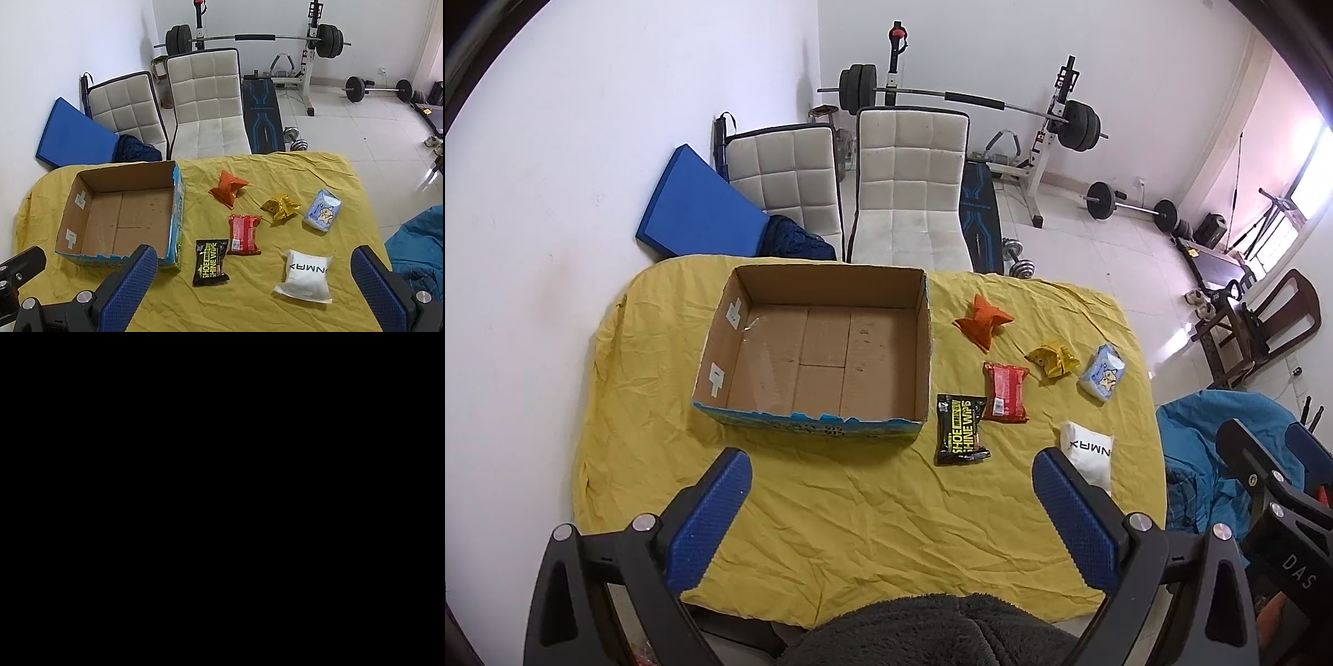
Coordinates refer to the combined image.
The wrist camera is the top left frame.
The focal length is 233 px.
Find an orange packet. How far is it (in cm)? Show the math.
Position in the image: (229, 187)
Opposite edges: (219, 201), (235, 176)
Apparent span = √((235 − 219)² + (201 − 176)²) = 30 px
Physical span ≈ 7.6 cm
Distance = focal length × physical span / apparent span = 233 × 7.6 / 30 = 59.0 cm
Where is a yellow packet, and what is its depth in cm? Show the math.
Position in the image: (280, 208)
Opposite edges: (272, 197), (291, 216)
Apparent span = √((291 − 272)² + (216 − 197)²) = 27 px
Physical span ≈ 6.4 cm
Distance = focal length × physical span / apparent span = 233 × 6.4 / 27 = 55.2 cm
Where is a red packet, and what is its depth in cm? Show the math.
Position in the image: (244, 234)
Opposite edges: (244, 256), (244, 214)
Apparent span = 256 − 214 = 42 px
Physical span ≈ 9.6 cm
Distance = focal length × physical span / apparent span = 233 × 9.6 / 42 = 53.3 cm
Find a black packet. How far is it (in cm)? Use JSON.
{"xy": [210, 262], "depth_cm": 48.6}
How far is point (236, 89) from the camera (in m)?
1.164
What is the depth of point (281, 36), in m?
1.604
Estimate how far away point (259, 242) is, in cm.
53.0
